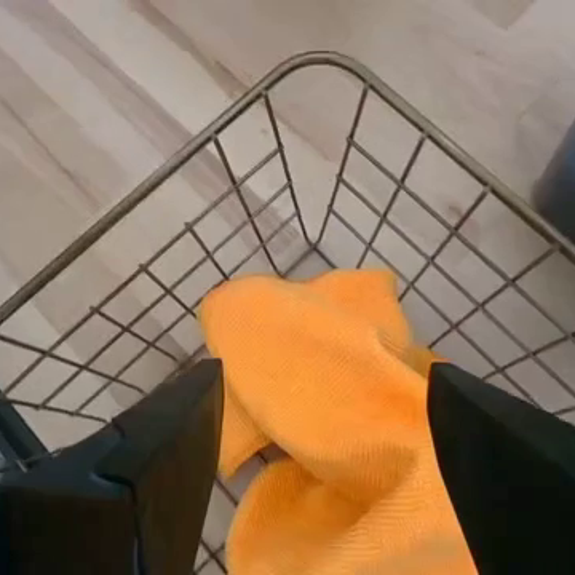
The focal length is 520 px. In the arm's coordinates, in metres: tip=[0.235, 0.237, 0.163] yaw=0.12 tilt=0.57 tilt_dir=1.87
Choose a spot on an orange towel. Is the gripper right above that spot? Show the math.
Orange towel: at (358, 409)
Spot straight below the gripper: (333, 387)
Gap right in the picture ~ 0.009 m
Gap up in the picture ~ -0.009 m
Picture right, in the arm's axes = (cos(yaw), sin(yaw)) = (cos(0.12), sin(0.12)) = (0.993, 0.120)
Picture up, in the arm's axes = (-sin(yaw), cos(yaw)) = (-0.120, 0.993)
Move = gap right * picture right + gap up * picture up = 0.009 * (0.993, 0.120) + (-0.009) * (-0.120, 0.993) = (0.010, -0.008) m
New position = tip + move = (0.235, 0.237) + (0.010, -0.008) = (0.245, 0.229) m
Distance to move = sqrt(0.010**2 + (-0.008)**2) = 0.013 m
Lined up (within 0.02 m)? 0.013 < 0.02, so yes
